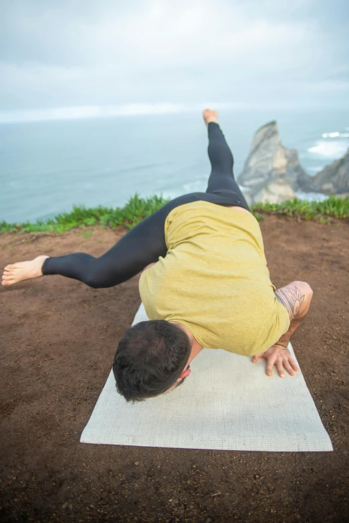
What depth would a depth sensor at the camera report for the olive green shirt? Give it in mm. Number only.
936

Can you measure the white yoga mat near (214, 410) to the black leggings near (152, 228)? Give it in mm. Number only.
617

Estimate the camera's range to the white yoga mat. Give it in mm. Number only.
1040

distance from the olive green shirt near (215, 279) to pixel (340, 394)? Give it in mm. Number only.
552

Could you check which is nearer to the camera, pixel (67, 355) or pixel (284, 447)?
pixel (284, 447)

